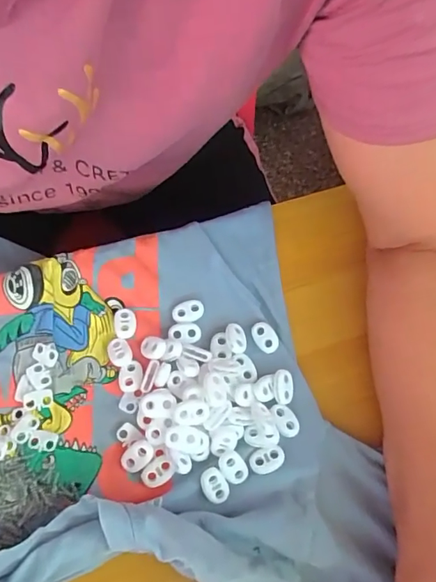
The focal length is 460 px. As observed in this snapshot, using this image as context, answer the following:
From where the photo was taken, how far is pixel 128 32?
23.3 centimetres

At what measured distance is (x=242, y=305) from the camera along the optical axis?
0.332 metres

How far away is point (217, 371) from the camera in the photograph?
298 mm

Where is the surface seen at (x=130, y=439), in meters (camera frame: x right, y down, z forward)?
(-0.057, 0.096, 0.299)

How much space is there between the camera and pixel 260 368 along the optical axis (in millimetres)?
316

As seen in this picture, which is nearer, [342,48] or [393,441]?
[342,48]

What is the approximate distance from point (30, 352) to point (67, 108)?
164 mm

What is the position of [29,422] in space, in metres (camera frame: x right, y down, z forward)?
(-0.123, 0.086, 0.301)

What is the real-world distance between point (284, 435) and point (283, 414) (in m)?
0.013

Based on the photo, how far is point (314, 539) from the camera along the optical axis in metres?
0.268

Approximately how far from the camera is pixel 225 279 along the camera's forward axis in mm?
339

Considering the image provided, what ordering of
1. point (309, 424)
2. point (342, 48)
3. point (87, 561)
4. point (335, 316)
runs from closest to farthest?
1. point (342, 48)
2. point (87, 561)
3. point (309, 424)
4. point (335, 316)

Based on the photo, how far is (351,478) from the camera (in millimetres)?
290

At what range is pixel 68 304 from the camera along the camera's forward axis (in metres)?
0.332

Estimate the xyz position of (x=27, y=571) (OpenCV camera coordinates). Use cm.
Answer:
(-10.6, 15.7, 25.9)

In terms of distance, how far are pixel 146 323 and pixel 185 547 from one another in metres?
0.143

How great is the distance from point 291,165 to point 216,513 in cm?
84.3

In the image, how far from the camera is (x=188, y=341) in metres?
0.322

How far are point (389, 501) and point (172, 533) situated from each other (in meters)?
0.134

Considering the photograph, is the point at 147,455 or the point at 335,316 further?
the point at 335,316

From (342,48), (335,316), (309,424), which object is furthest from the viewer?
(335,316)

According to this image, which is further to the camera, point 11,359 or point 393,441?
point 11,359

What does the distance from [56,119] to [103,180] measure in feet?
0.224
